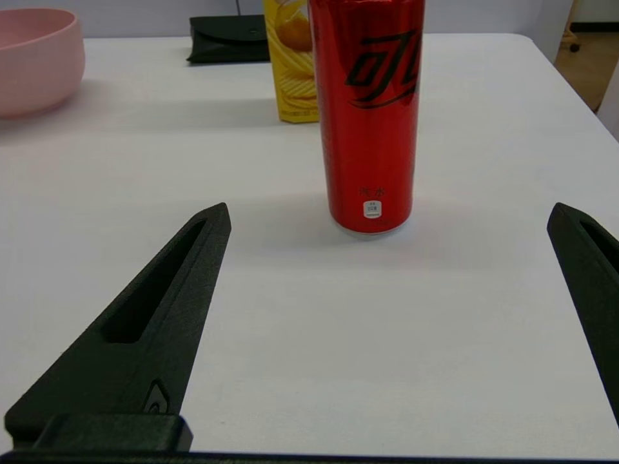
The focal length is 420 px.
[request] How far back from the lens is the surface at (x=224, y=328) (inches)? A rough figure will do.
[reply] Approx. 10 inches.
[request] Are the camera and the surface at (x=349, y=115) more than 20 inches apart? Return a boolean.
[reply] False
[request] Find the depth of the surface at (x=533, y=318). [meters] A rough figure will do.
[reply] Approx. 0.24 meters.
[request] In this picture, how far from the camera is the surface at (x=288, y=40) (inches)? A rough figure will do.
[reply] Approx. 15 inches.
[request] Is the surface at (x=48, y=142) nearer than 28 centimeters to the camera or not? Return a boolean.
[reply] False
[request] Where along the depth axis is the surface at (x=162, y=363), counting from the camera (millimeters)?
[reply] Approx. 86 millimeters.
